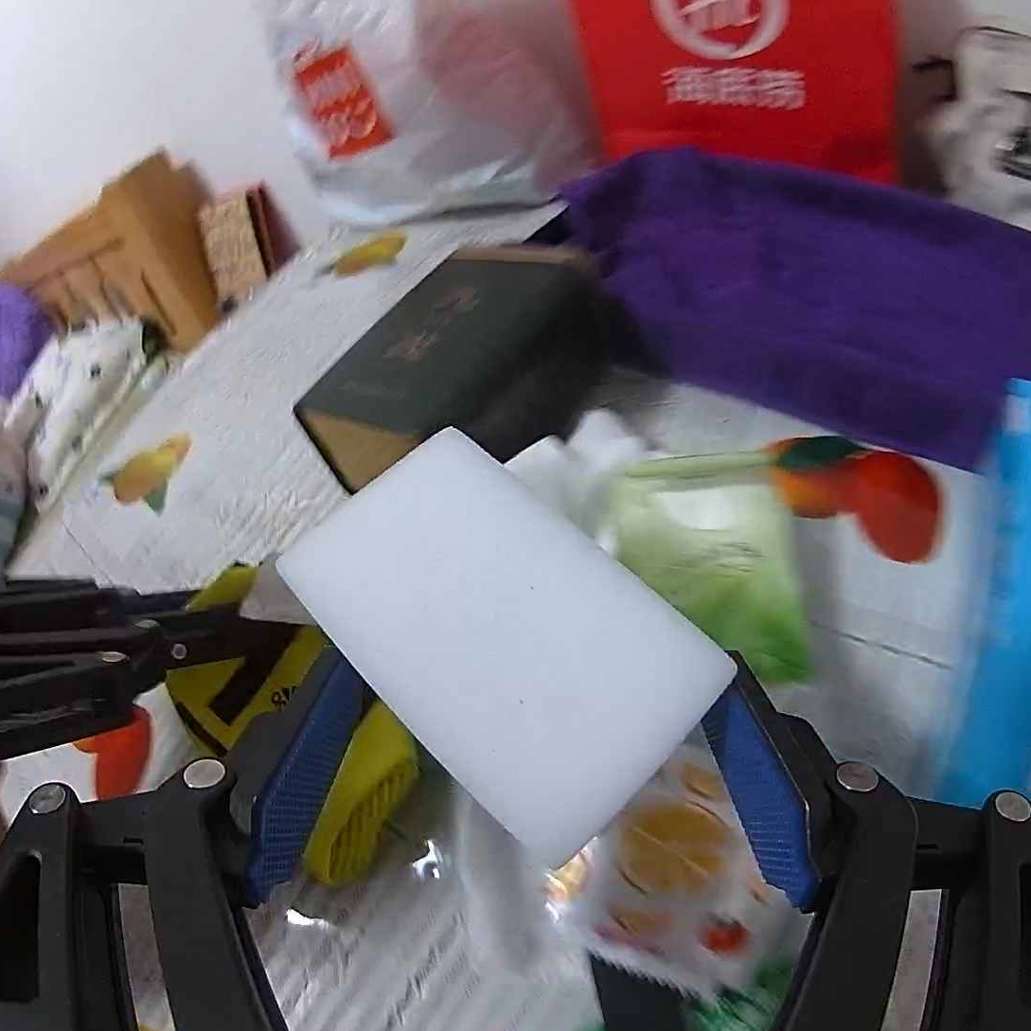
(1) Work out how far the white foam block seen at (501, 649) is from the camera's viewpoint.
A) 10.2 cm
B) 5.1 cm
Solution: A
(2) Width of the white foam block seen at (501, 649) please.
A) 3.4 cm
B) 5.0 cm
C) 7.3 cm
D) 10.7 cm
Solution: B
